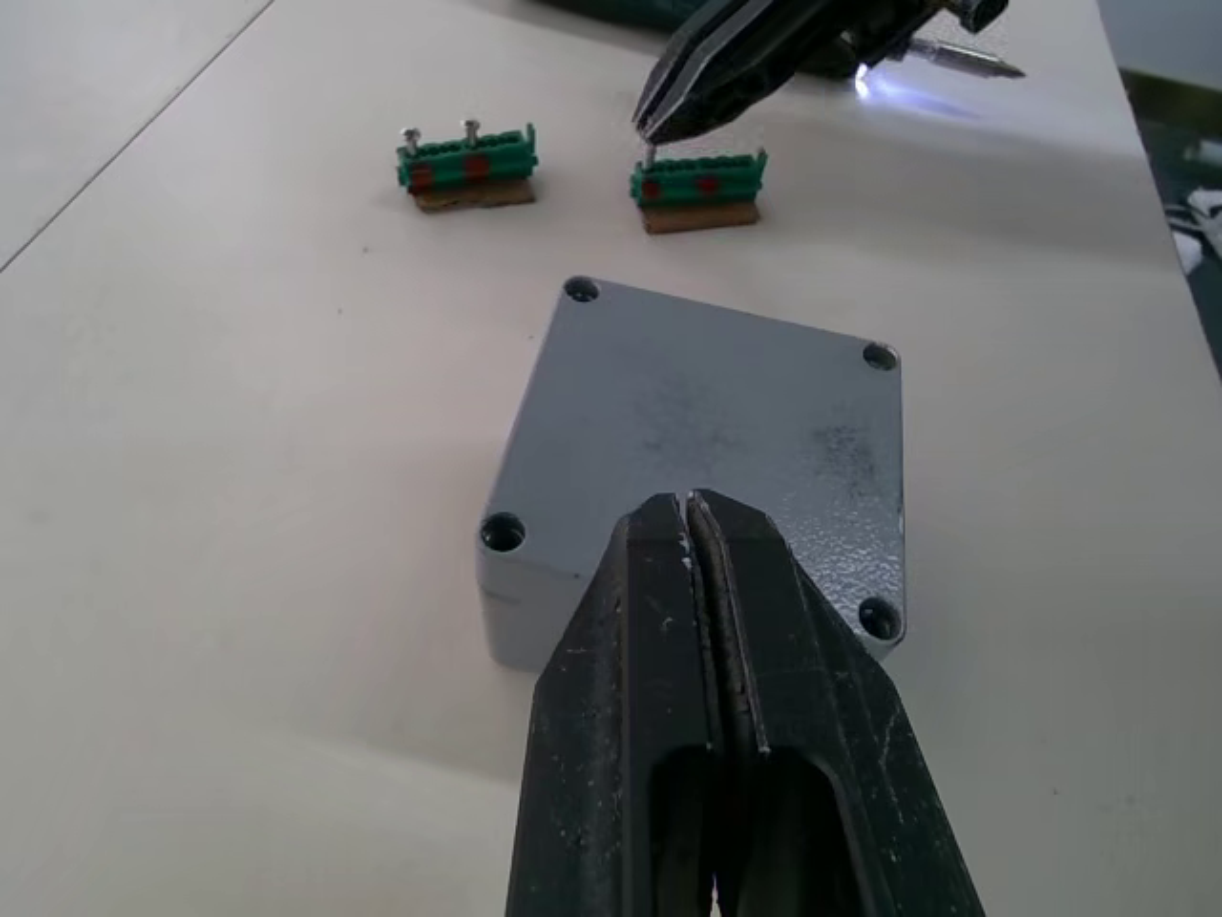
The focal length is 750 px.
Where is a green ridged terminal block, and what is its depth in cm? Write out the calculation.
Pixel: (697, 180)
Endpoints: (630, 187), (763, 176)
Span in pixels = sqrt((763 - 630)**2 + (187 - 176)**2) = 133 px
Physical span ~ 4.4 cm
Depth = focal length * physical span / span in pixels = 750 * 4.4 / 133 = 24.8 cm
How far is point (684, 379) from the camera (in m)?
0.146
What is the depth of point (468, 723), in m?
0.149
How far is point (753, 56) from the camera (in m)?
0.210
